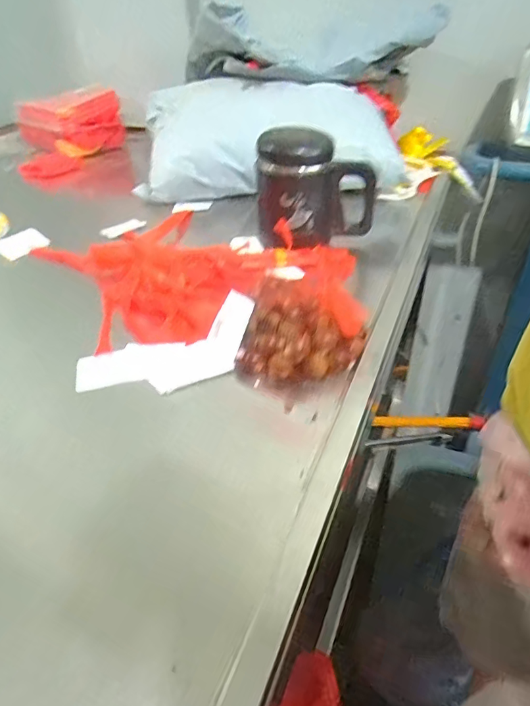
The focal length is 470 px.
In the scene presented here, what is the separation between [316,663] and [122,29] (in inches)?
46.58

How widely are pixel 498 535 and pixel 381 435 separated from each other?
0.810 meters

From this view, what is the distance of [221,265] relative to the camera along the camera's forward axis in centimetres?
56.2

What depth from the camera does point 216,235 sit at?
2.440 ft

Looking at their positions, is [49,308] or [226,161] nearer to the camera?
[226,161]

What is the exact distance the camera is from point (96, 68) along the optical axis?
106.6 cm

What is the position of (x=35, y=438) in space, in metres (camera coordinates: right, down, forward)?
(-0.568, 0.212, 1.172)

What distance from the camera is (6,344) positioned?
112.3cm

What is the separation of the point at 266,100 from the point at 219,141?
0.320 ft

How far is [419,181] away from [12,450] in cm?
108.3

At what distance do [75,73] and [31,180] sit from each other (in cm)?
35.7

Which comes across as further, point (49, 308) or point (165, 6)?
point (49, 308)

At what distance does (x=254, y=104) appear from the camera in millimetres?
733

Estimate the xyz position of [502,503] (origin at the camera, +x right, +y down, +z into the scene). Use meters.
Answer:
(0.193, 0.122, 0.386)

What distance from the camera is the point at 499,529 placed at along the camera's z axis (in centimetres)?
38.3

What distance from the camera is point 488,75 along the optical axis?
2.891 ft

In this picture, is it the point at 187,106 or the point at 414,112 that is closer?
the point at 187,106

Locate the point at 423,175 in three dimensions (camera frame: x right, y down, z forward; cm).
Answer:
(26.4, -29.5, 78.7)

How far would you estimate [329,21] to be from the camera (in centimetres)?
85.7

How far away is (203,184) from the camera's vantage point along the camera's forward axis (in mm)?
747

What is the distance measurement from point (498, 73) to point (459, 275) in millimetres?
384

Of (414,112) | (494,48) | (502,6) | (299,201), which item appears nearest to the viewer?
(299,201)

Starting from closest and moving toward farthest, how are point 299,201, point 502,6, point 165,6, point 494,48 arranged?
point 299,201, point 502,6, point 494,48, point 165,6
